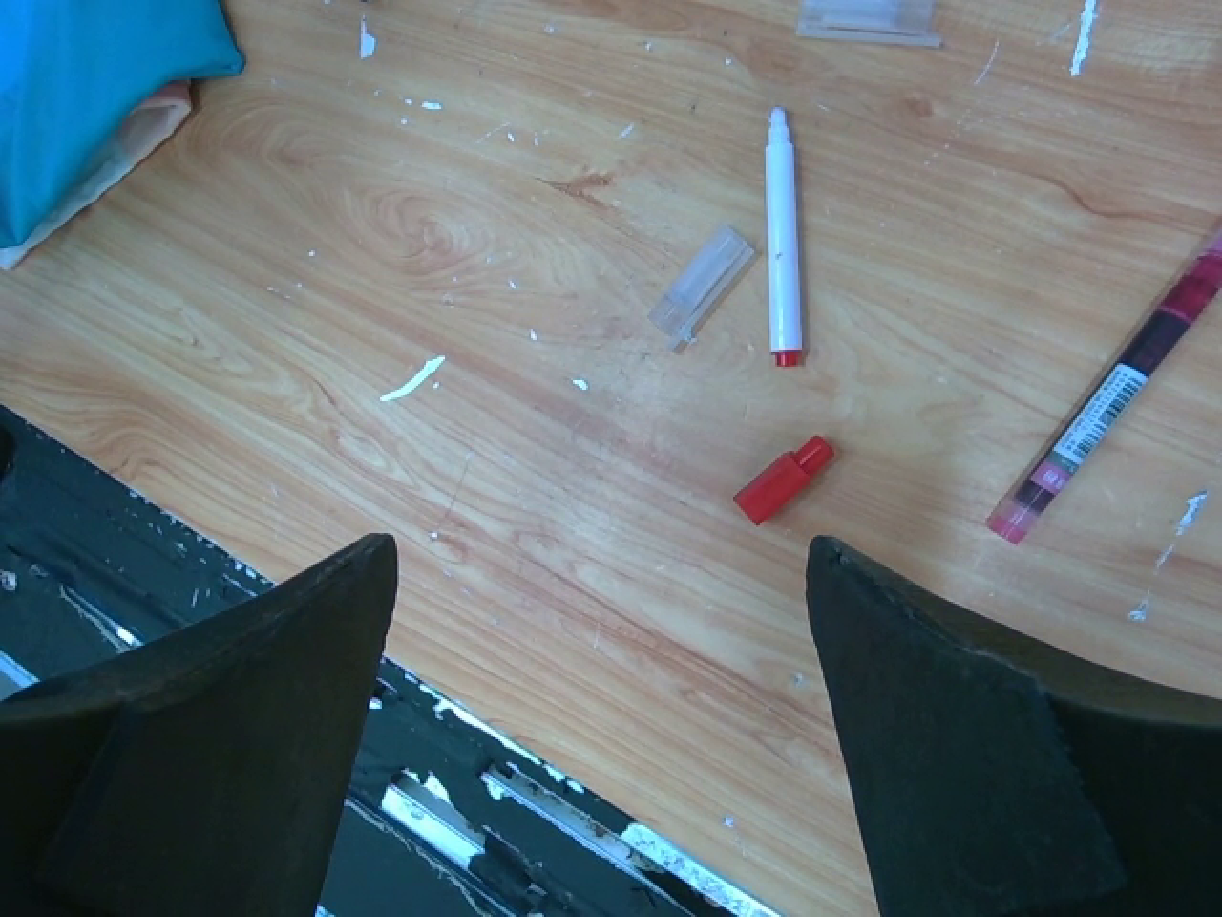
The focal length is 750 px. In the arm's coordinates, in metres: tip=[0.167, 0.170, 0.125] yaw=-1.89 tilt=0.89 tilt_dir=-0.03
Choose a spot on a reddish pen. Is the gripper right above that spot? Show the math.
Reddish pen: at (1194, 291)
Where the gripper would land: (696, 502)
Offset right in the image ≈ 0.141 m
Offset up in the image ≈ 0.064 m
Image right, in the arm's axes = (cos(yaw), sin(yaw)) = (cos(-1.89), sin(-1.89)) = (-0.314, -0.949)
Image up, in the arm's axes = (-sin(yaw), cos(yaw)) = (0.949, -0.314)
Move = offset right × image right + offset up × image up = 0.141 × (-0.314, -0.949) + 0.064 × (0.949, -0.314) = (0.016, -0.154) m
Target = tip + move = (0.167, 0.170) + (0.016, -0.154) = (0.183, 0.016) m
Length of the move = √(0.016² + (-0.154)²) = 0.155 m
Lined up (within 0.02 m)? 0.155 ≥ 0.02, so no
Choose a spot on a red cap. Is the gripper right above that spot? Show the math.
Red cap: at (791, 472)
Where the gripper would land: (696, 502)
Offset right in the image ≈ 0.033 m
Offset up in the image ≈ 0.012 m
Image right, in the arm's axes = (cos(yaw), sin(yaw)) = (cos(-1.89), sin(-1.89)) = (-0.314, -0.949)
Image up, in the arm's axes = (-sin(yaw), cos(yaw)) = (0.949, -0.314)
Move = offset right × image right + offset up × image up = 0.033 × (-0.314, -0.949) + 0.012 × (0.949, -0.314) = (0.001, -0.035) m
Target = tip + move = (0.167, 0.170) + (0.001, -0.035) = (0.168, 0.135) m
Length of the move = √(0.001² + (-0.035)²) = 0.035 m
Lined up (within 0.02 m)? 0.035 ≥ 0.02, so no
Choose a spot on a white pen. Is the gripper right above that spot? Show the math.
White pen: at (778, 157)
Where the gripper would land: (696, 502)
Offset right in the image ≈ 0.028 m
Offset up in the image ≈ 0.113 m
Image right, in the arm's axes = (cos(yaw), sin(yaw)) = (cos(-1.89), sin(-1.89)) = (-0.314, -0.949)
Image up, in the arm's axes = (-sin(yaw), cos(yaw)) = (0.949, -0.314)
Move = offset right × image right + offset up × image up = 0.028 × (-0.314, -0.949) + 0.113 × (0.949, -0.314) = (0.098, -0.062) m
Target = tip + move = (0.167, 0.170) + (0.098, -0.062) = (0.265, 0.108) m
Length of the move = √(0.098² + (-0.062)²) = 0.116 m
Lined up (within 0.02 m)? 0.116 ≥ 0.02, so no
